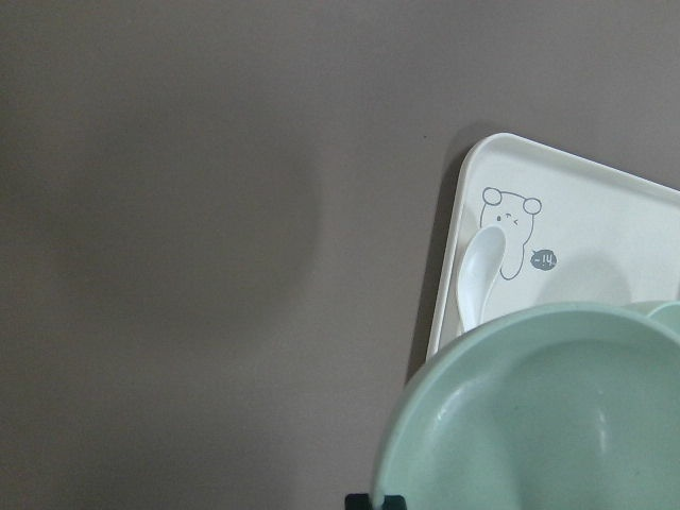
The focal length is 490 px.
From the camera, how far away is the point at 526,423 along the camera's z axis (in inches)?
7.89

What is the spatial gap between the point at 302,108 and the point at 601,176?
26.2 centimetres

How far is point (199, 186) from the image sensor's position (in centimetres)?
25.2

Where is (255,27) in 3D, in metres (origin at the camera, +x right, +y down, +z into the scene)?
(-0.044, -0.119, 0.255)

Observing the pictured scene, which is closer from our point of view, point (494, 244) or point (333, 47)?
point (333, 47)

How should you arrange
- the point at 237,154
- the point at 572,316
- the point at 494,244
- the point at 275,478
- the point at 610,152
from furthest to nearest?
1. the point at 610,152
2. the point at 494,244
3. the point at 275,478
4. the point at 237,154
5. the point at 572,316

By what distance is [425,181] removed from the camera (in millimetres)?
318

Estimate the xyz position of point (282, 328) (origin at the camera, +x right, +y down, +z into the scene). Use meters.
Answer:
(-0.034, 0.041, 0.284)

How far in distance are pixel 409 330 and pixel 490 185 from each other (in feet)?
0.379

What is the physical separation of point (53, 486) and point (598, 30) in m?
0.463

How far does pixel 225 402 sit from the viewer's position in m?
0.274

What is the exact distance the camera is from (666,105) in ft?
1.414

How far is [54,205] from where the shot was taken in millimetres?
223

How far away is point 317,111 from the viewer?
0.908 feet

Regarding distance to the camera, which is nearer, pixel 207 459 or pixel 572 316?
pixel 572 316

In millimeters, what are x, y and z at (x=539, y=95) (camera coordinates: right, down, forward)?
(143, -118, 357)

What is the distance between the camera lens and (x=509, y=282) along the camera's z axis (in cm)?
36.5

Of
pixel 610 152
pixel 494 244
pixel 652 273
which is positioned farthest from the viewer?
pixel 652 273

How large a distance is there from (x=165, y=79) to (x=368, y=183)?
125mm

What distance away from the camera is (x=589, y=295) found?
1.354 ft

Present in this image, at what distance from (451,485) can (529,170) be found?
24.5 cm

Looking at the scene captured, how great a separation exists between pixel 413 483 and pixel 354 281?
0.138m

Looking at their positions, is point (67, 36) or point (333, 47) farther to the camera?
point (333, 47)
